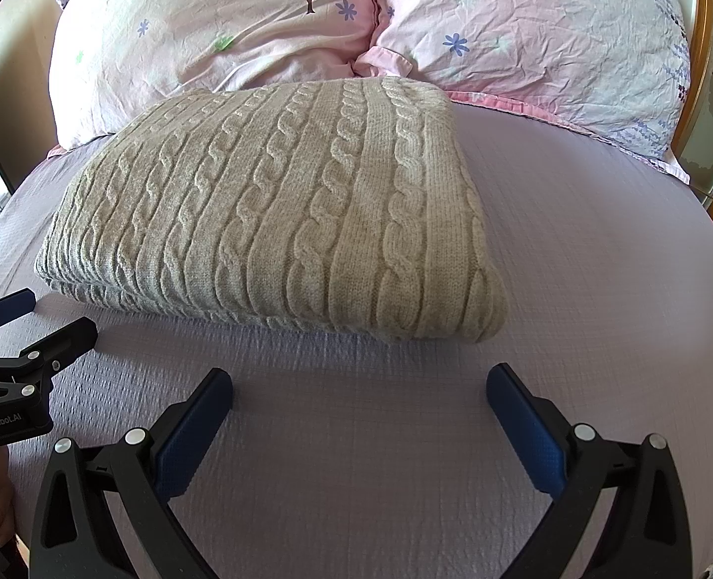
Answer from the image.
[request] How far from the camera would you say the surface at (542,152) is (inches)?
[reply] 8 inches
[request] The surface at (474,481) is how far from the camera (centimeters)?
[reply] 7 centimeters
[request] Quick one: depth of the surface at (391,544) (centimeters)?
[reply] 6 centimeters
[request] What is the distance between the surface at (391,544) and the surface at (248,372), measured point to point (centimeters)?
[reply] 7 centimeters
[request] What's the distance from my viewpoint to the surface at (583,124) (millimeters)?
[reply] 239 millimeters
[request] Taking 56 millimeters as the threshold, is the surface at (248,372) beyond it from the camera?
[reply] yes
